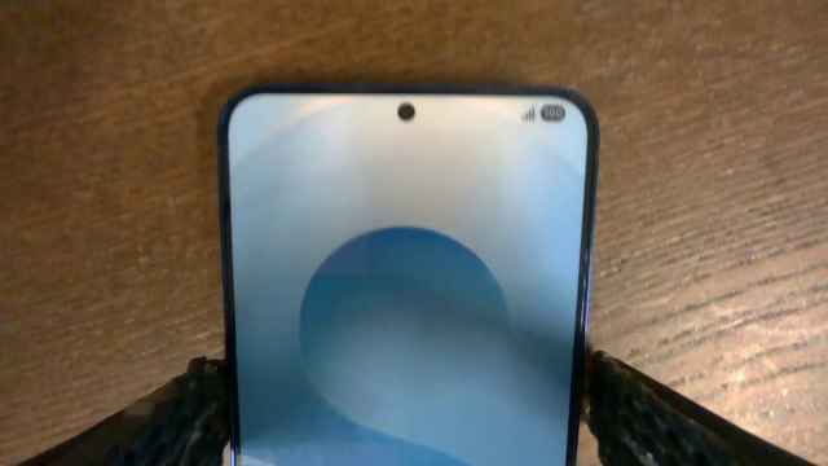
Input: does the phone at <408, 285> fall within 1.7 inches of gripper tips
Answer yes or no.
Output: yes
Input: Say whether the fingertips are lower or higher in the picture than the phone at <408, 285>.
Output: lower
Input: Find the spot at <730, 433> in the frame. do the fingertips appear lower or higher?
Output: higher
